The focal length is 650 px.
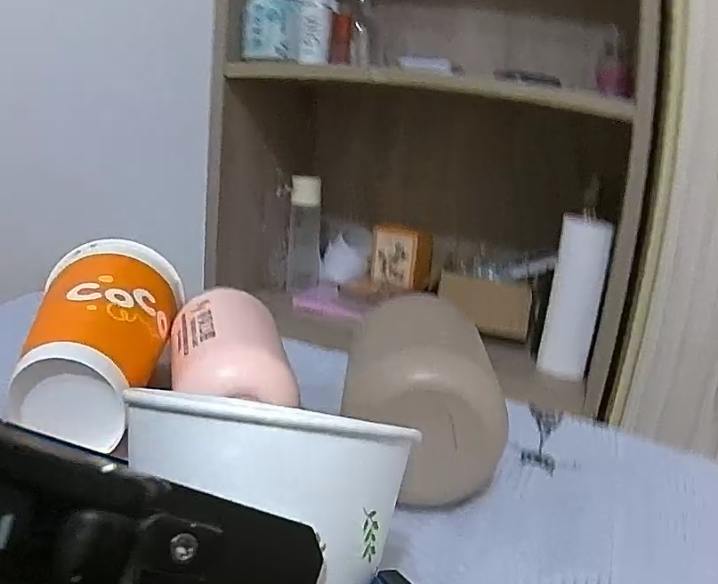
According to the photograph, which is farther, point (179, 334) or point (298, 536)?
point (179, 334)

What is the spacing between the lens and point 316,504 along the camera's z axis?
109 mm

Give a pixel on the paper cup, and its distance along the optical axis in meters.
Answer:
(268, 463), 0.106 meters

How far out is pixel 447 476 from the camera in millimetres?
277

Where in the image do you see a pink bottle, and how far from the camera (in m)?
(229, 349), 0.298 m

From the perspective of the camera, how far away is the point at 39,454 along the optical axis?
0.204ft

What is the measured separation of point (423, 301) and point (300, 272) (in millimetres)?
601

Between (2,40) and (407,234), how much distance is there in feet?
3.475

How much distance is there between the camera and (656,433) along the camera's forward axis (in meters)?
0.597

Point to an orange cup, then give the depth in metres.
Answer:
[101,332], 0.300 metres

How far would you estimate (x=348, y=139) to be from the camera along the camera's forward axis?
1.000 metres

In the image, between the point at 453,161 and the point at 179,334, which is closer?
the point at 179,334

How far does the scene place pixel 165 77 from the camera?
1.187 metres

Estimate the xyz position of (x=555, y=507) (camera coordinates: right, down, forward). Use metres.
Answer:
(0.100, 0.101, 0.308)

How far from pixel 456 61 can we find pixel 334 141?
22.6 cm

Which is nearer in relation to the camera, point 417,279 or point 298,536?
point 298,536

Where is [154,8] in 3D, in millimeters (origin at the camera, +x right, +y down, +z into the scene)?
(-363, -566, 1164)

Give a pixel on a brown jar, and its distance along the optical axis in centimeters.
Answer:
[425,399], 27.1 centimeters

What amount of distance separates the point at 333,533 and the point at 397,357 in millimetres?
176

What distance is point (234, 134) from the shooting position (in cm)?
80.1

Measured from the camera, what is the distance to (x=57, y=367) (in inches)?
10.76

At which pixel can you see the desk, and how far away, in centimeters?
[612,536], 28.8 centimeters
